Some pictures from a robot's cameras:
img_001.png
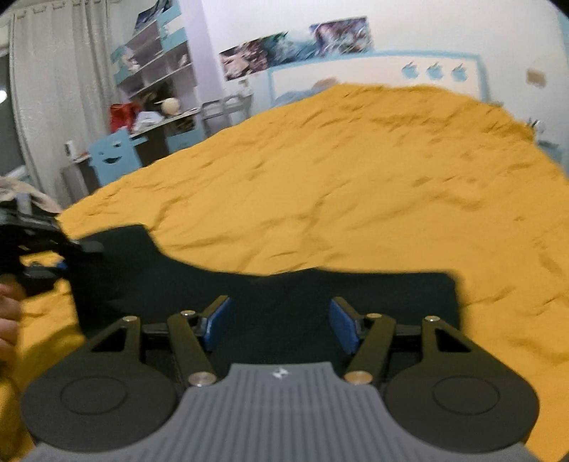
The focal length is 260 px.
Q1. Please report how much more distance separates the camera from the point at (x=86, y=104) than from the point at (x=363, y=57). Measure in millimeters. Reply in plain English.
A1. Approximately 716 millimeters.

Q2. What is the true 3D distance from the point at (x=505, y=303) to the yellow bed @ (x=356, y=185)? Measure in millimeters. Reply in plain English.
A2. I'd say 362 millimeters.

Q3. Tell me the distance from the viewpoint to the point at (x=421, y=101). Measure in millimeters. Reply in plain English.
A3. 1047 millimeters, roughly.

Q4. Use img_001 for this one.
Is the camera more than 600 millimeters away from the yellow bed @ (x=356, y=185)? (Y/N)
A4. N

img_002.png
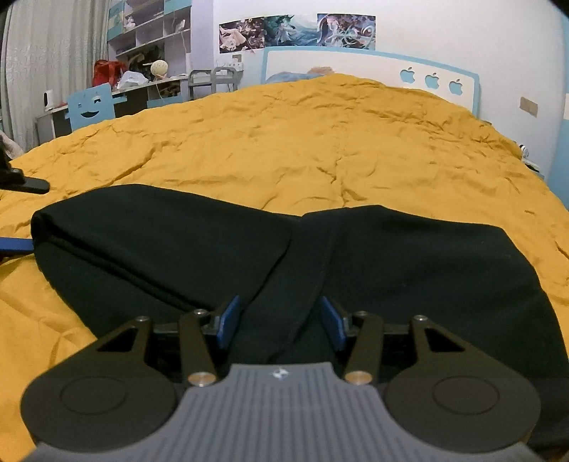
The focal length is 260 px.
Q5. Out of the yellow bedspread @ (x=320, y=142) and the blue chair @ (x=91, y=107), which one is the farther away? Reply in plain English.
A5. My answer is the blue chair.

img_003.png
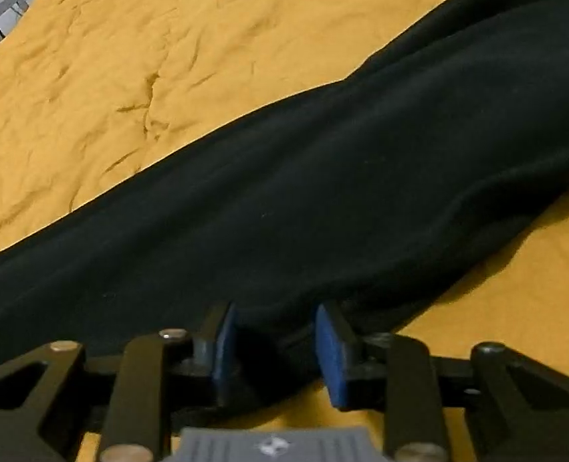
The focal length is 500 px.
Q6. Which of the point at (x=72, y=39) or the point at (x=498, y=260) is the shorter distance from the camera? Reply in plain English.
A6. The point at (x=498, y=260), I think.

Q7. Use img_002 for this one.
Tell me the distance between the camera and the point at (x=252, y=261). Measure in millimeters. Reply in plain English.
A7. Roughly 162 millimeters.

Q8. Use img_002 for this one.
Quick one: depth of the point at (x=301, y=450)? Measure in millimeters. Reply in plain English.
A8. Around 41 millimeters.

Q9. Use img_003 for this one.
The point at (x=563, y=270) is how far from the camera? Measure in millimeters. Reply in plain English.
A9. Roughly 160 millimeters from the viewpoint.

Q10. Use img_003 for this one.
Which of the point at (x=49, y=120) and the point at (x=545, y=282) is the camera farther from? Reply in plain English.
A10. The more distant is the point at (x=49, y=120).

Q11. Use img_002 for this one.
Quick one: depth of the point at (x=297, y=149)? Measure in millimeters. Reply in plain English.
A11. That's 478 millimeters.

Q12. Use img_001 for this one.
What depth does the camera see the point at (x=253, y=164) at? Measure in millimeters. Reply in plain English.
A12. Close to 781 millimeters.

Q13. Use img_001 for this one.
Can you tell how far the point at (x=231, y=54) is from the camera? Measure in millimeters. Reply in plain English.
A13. The depth is 1914 millimeters.

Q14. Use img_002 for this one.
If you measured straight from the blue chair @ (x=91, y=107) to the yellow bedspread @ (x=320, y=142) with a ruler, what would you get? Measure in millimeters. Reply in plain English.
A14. They're about 1945 millimeters apart.

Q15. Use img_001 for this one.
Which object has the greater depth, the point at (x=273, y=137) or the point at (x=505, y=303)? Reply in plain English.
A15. Looks like the point at (x=273, y=137).

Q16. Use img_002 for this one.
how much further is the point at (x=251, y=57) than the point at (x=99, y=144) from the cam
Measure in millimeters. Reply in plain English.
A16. 1272 millimeters more distance.

